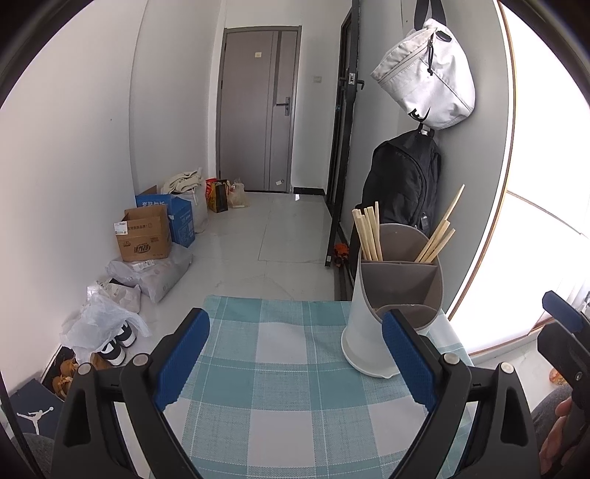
What's the distance to point (282, 112) from the camera position? A rough figure will do.
Answer: The distance between the lens and point (282, 112) is 7 feet.
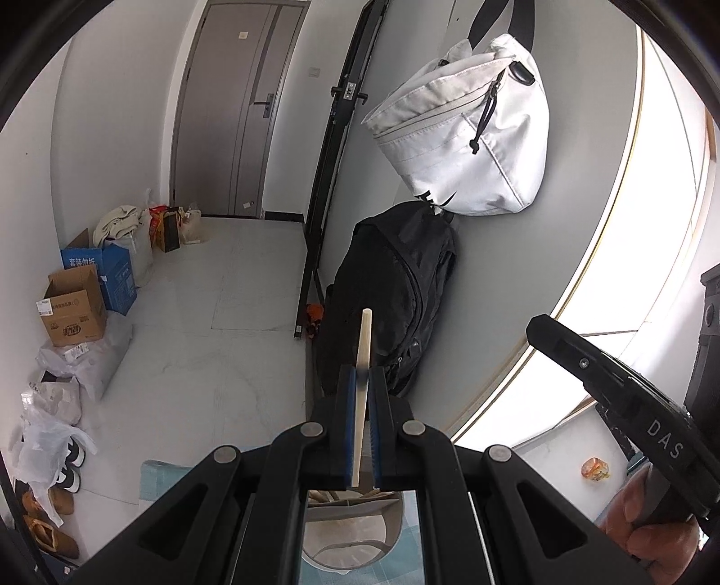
What's the distance to point (413, 172) from the camera position? A rough figure will do.
Answer: The distance between the lens and point (413, 172) is 1 foot.
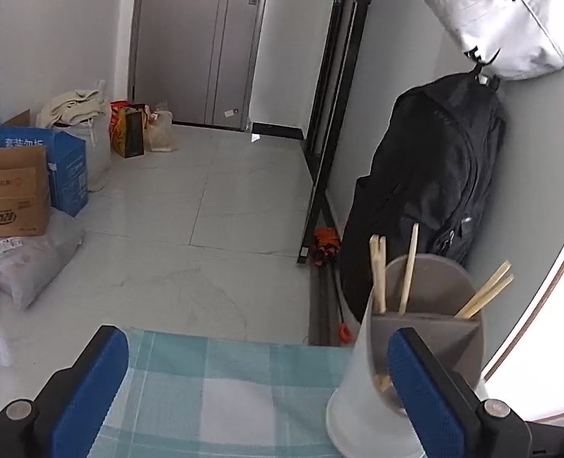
What's the distance to point (210, 276) from the camera position? A rough figure will do.
Answer: The distance between the lens and point (210, 276) is 4 feet.
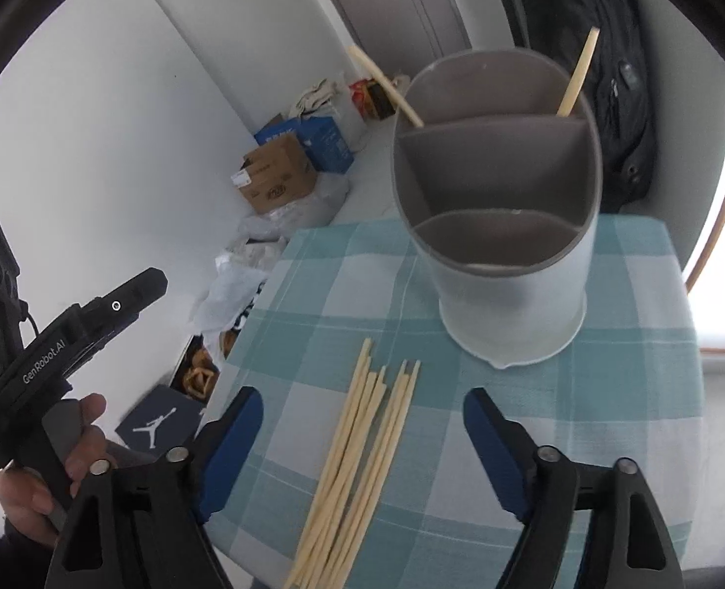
What's the distance to point (366, 147) from the camera position? A rough figure will do.
Answer: The distance between the lens and point (366, 147) is 5 feet.
